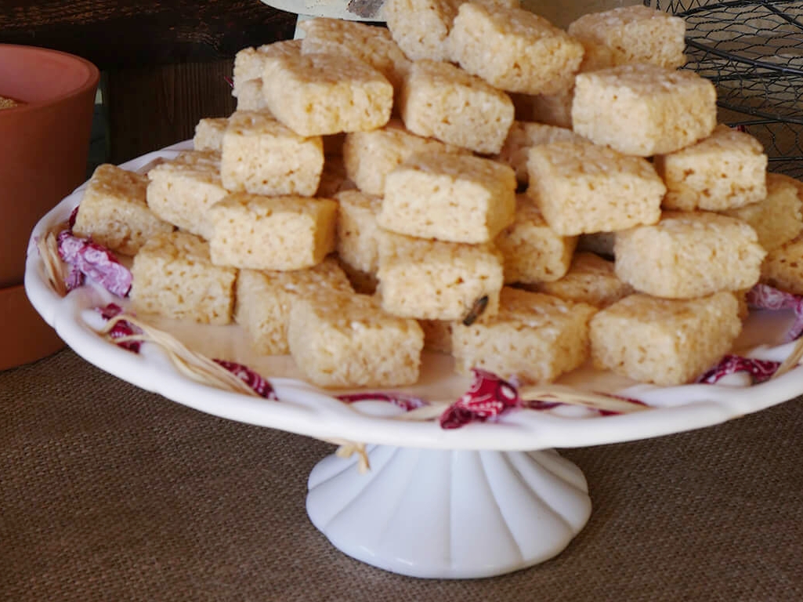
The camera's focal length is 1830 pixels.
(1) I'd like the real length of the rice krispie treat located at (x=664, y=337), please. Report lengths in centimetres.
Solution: 5.7
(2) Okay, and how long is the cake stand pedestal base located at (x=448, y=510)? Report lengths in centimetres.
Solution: 12.1
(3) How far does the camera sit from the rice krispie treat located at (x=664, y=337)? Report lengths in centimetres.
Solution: 68.2
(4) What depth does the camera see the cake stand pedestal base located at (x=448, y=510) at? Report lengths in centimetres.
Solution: 77.6
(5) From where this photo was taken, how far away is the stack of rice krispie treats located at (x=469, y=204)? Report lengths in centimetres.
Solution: 69.6
